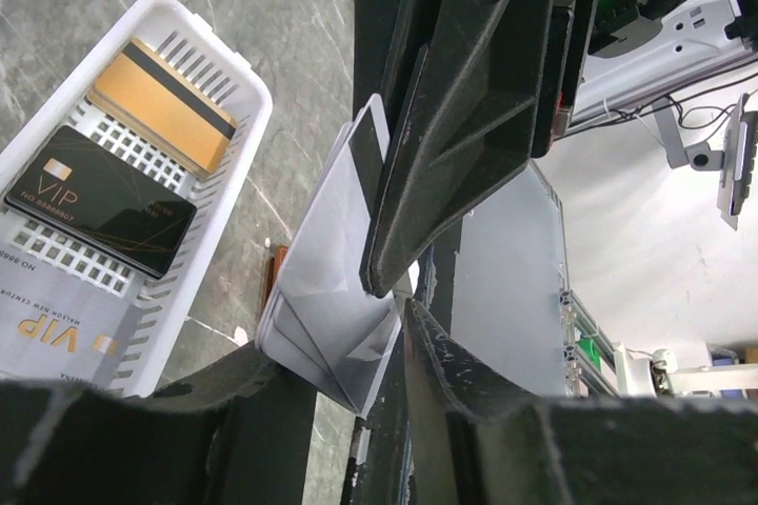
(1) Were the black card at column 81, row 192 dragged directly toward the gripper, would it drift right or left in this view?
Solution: right
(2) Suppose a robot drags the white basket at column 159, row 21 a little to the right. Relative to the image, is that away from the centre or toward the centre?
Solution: toward the centre
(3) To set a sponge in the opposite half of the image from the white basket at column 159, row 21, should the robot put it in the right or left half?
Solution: right
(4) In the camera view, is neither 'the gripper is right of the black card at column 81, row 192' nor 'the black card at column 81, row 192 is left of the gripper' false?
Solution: yes
